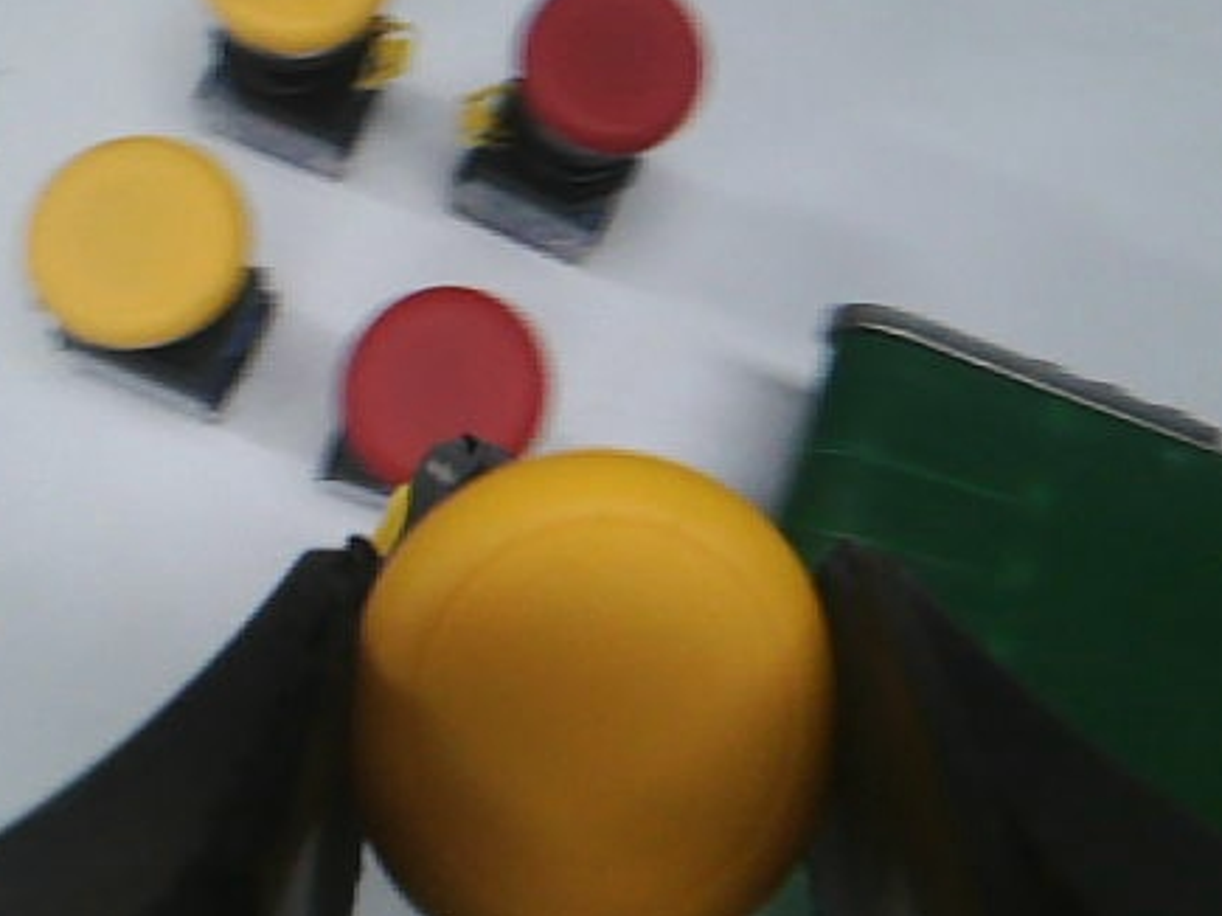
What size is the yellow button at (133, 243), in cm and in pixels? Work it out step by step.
True size ≈ 3.6 cm
Edges: (29, 243), (248, 243)
Size in the image = 248 - 29 = 219 px
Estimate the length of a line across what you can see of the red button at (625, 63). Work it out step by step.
True size ≈ 3.5 cm
Edges: (523, 63), (700, 63)
Size in the image = 700 - 523 = 177 px
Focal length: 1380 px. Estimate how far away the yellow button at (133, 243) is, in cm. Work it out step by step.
Distance from the camera = focal length × true size / size in the image = 1380 × 3.6 / 219 = 22.7 cm
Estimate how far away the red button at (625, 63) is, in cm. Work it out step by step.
Distance from the camera = focal length × true size / size in the image = 1380 × 3.5 / 177 = 27.3 cm
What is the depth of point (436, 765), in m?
0.10
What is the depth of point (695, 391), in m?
0.34
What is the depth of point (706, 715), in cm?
10.1
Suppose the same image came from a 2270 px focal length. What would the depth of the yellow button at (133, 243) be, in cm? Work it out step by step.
Distance from the camera = focal length × true size / size in the image = 2270 × 3.6 / 219 = 37.3 cm
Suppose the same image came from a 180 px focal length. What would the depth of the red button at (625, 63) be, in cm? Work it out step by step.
Distance from the camera = focal length × true size / size in the image = 180 × 3.5 / 177 = 3.6 cm
